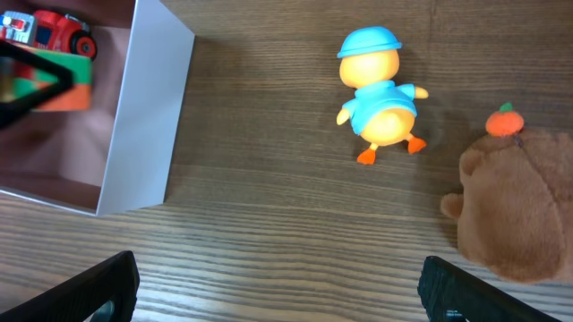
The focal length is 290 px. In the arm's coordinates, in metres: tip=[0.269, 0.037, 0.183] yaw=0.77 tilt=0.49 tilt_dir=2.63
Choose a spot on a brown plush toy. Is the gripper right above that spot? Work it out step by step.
Brown plush toy: at (512, 209)
Going straight down, the gripper lands at: (314, 203)
Offset right in the picture ≈ 0.138 m
Offset up in the picture ≈ 0.006 m, after correcting for the viewing angle (in raw pixels, the point is below the landing spot)
Picture right, in the arm's axes = (cos(yaw), sin(yaw)) = (cos(0.77), sin(0.77)) = (0.718, 0.696)
Picture up, in the arm's axes = (-sin(yaw), cos(yaw)) = (-0.696, 0.718)
Move = offset right × picture right + offset up × picture up = 0.138 × (0.718, 0.696) + 0.006 × (-0.696, 0.718) = (0.095, 0.100) m
Goal = tip + move = (0.269, 0.037) + (0.095, 0.100) = (0.364, 0.137) m
Distance to move = √(0.095² + 0.100²) = 0.138 m
Lined up (within 0.02 m)? 0.138 ≥ 0.02, so no
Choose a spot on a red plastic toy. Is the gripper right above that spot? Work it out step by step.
Red plastic toy: at (48, 30)
Going straight down, the gripper lands at: (314, 203)
Offset right in the picture ≈ -0.265 m
Offset up in the picture ≈ 0.172 m
Picture right, in the arm's axes = (cos(yaw), sin(yaw)) = (cos(0.77), sin(0.77)) = (0.718, 0.696)
Picture up, in the arm's axes = (-sin(yaw), cos(yaw)) = (-0.696, 0.718)
Move = offset right × picture right + offset up × picture up = -0.265 × (0.718, 0.696) + 0.172 × (-0.696, 0.718) = (-0.310, -0.061) m
Goal = tip + move = (0.269, 0.037) + (-0.310, -0.061) = (-0.041, -0.024) m
Distance to move = √((-0.310)² + (-0.061)²) = 0.316 m
Lined up (within 0.02 m)? 0.316 ≥ 0.02, so no
